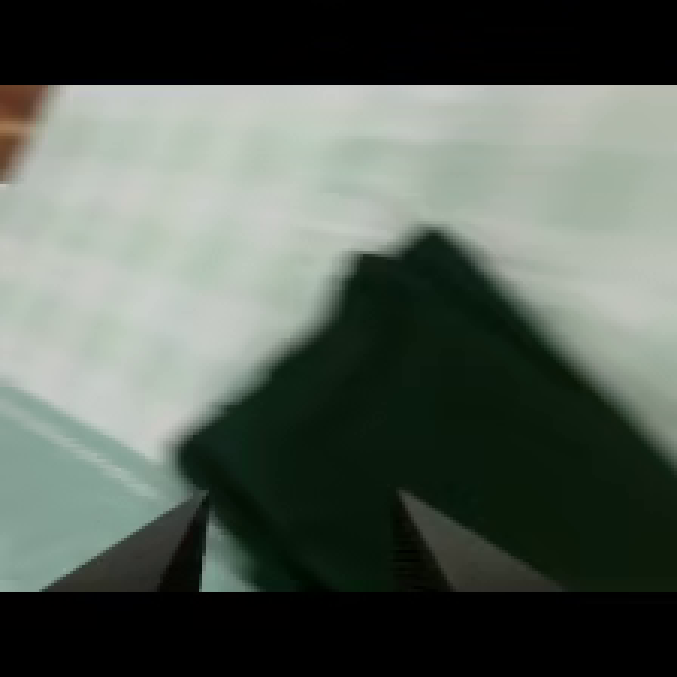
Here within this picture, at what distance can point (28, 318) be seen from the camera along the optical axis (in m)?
0.559

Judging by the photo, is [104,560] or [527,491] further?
[527,491]

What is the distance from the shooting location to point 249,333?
422 mm

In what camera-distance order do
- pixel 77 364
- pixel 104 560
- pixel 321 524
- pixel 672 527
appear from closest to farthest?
pixel 104 560, pixel 672 527, pixel 321 524, pixel 77 364

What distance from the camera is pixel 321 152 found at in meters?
0.426

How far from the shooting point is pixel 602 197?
318 mm

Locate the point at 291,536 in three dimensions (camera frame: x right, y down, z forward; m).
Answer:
(-0.001, 0.086, 0.374)

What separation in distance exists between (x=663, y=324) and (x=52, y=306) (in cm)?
42.9

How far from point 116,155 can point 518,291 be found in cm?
35.6

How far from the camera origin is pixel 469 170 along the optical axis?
14.23 inches

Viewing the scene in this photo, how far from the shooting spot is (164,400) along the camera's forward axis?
0.451m

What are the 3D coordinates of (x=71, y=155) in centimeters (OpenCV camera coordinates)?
(-18.7, -18.6, 58.3)

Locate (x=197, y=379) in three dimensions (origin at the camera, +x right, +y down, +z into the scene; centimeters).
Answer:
(-6.1, 0.1, 43.9)

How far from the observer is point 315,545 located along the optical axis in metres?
0.364

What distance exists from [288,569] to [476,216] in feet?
0.687

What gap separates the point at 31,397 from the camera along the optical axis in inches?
21.01

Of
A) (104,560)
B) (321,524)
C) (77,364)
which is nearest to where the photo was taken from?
(104,560)

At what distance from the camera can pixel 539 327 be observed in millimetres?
322

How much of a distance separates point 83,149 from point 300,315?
0.957 ft

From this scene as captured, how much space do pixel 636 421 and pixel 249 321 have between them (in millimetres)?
223

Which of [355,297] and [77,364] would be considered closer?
[355,297]

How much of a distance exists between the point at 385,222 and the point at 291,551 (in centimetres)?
18.8

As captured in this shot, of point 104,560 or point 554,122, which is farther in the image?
point 554,122
